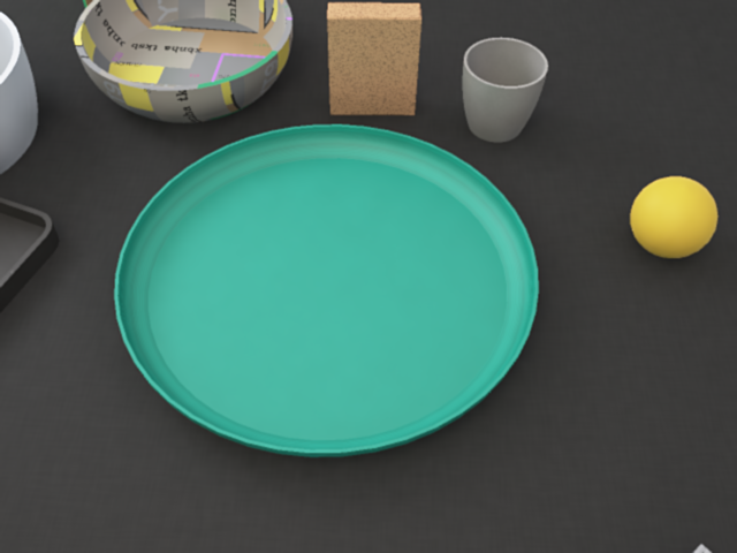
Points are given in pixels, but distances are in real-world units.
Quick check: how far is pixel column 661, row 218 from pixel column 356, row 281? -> 15 cm.
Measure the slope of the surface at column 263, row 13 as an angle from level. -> 70 degrees.
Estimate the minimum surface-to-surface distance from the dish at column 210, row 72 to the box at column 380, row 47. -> 3 cm.
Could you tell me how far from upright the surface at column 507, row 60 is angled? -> 5 degrees.
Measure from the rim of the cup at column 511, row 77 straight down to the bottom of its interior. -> 4 cm.
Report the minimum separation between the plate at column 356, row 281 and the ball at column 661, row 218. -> 5 cm.
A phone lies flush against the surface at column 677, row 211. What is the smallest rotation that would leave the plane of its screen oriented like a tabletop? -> 38 degrees.
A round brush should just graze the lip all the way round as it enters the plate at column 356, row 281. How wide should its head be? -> 19 cm.
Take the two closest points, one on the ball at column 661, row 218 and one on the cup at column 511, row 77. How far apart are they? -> 8 cm.
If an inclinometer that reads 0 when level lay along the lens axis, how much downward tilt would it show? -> 51 degrees.
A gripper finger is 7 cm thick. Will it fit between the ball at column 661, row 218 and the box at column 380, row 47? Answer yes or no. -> Yes.
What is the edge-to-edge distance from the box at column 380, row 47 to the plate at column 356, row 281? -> 3 cm.
